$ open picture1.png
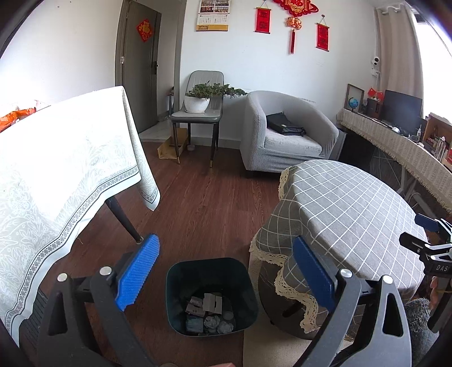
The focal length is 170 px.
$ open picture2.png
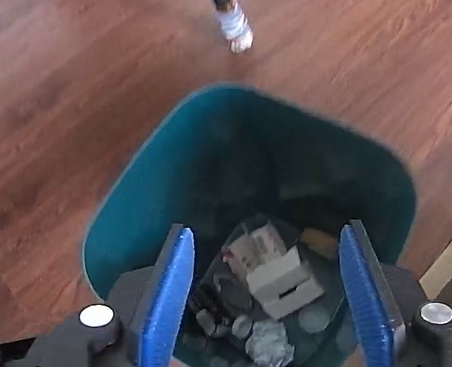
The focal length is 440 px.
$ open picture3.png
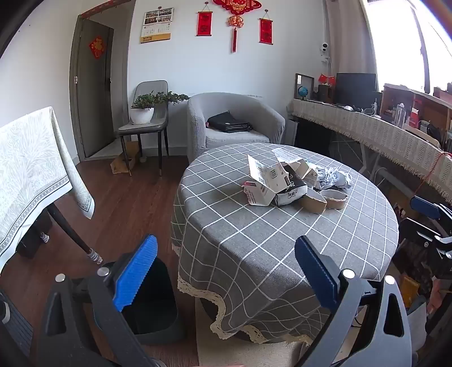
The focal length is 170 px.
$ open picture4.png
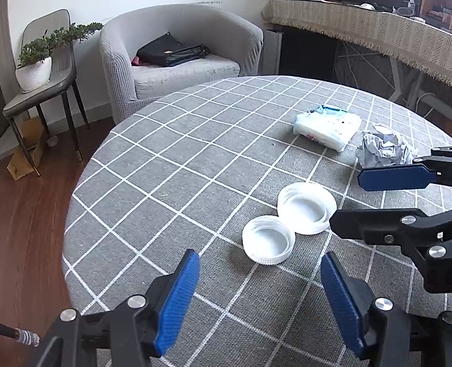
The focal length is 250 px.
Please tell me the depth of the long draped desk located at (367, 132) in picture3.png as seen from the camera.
~72 centimetres.
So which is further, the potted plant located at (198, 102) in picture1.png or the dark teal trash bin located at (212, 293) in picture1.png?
The potted plant.
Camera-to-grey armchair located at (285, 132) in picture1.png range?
~125 centimetres.
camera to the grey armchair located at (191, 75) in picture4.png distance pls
~95 centimetres.
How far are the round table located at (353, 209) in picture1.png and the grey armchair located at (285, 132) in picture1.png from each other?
~106 centimetres.
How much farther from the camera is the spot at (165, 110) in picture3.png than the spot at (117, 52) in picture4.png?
69 centimetres.
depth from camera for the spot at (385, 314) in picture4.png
~6 centimetres.
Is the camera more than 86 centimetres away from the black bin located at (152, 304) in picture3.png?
No.
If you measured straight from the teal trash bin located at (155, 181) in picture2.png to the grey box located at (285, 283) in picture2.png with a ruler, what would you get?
~22 centimetres.
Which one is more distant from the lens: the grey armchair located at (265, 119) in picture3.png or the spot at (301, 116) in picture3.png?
The spot at (301, 116) in picture3.png.
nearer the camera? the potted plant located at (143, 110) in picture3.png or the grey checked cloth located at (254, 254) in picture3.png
The grey checked cloth.
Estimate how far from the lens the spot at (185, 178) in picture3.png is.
~32 centimetres.
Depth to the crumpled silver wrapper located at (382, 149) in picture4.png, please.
~17 centimetres.
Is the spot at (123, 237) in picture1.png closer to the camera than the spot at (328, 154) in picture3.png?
Yes.
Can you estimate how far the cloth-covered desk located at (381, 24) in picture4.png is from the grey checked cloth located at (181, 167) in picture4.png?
~100 centimetres.
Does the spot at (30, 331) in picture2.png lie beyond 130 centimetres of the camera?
No.
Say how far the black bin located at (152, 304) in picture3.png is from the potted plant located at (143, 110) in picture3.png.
~135 centimetres.
